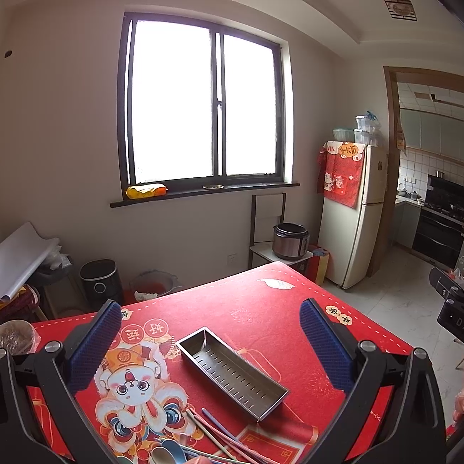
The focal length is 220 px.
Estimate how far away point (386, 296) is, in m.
1.610
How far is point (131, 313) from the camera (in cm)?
64.4
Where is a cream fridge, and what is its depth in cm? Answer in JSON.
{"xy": [353, 214], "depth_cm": 158.4}
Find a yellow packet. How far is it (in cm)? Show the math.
Pixel: (146, 190)
Endpoints: (125, 193), (167, 189)
Apparent size = √((167 − 125)² + (193 − 189)²) = 42 px
Actual size ≈ 25.7 cm
Depth = focal length × actual size / apparent size = 220 × 25.7 / 42 = 134.6 cm
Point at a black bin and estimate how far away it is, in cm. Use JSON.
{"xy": [101, 282], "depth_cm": 106.9}
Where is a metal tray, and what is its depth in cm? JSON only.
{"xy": [231, 371], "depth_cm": 45.3}
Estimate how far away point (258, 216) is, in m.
1.736
